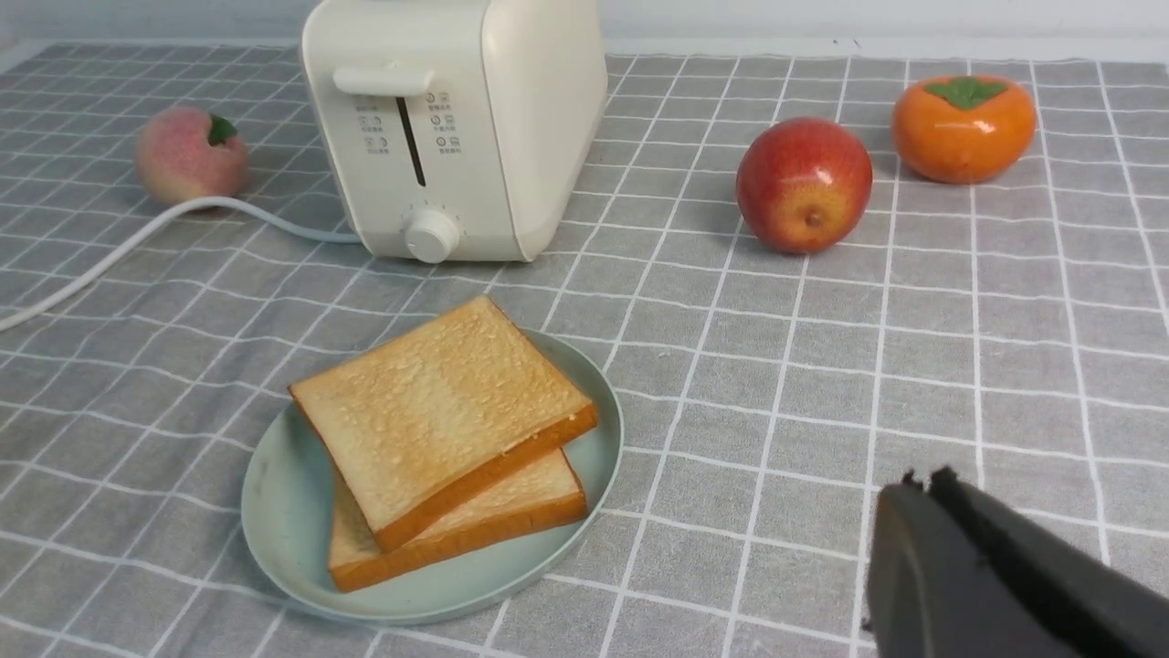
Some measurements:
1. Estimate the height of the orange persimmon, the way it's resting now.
approx. 6.0 cm
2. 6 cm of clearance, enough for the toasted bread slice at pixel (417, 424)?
no
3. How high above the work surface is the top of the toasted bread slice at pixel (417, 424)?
approx. 3.4 cm
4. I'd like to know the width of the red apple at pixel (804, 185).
approx. 7.8 cm
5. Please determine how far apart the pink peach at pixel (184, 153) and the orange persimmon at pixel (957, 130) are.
approx. 53.2 cm
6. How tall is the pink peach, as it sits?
approx. 7.2 cm
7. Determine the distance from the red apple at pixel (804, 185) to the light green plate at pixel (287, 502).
approx. 32.6 cm
